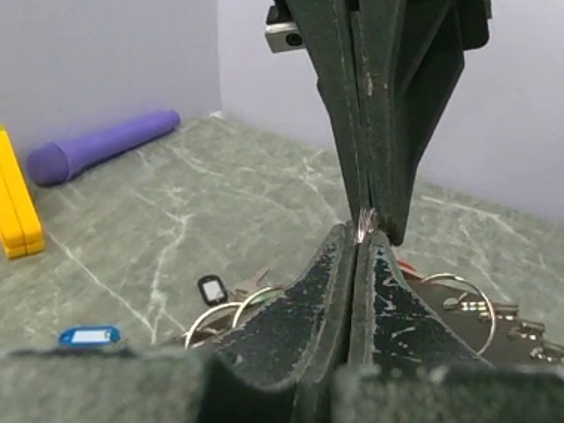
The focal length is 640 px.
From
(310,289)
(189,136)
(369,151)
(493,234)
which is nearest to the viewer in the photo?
(310,289)

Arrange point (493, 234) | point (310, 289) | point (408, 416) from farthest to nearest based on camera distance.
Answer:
point (493, 234) > point (310, 289) > point (408, 416)

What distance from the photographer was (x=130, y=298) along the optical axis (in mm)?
631

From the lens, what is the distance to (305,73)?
93.1 cm

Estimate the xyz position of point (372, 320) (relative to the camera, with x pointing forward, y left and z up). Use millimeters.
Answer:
(91, -13, -15)

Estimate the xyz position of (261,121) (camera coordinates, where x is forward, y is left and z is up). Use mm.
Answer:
(1017, 29, 141)

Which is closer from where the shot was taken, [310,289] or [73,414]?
[73,414]

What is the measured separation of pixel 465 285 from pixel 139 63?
530 mm

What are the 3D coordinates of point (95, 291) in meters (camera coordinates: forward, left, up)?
(0.644, 0.170, -0.073)

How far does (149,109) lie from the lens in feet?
3.06

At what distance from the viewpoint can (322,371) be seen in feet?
0.24

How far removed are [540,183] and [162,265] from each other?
1.522 feet

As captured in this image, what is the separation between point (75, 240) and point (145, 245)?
73 mm

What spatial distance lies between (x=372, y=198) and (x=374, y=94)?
1.05 inches

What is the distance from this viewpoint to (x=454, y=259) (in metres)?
0.68

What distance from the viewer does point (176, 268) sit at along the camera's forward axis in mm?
674

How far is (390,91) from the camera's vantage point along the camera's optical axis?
16.2 cm

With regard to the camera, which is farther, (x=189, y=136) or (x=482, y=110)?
(x=189, y=136)

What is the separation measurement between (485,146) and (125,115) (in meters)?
0.48

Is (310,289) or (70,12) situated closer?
(310,289)

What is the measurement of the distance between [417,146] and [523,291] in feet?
1.65

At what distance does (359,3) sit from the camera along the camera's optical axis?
0.16 m

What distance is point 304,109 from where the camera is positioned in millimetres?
955
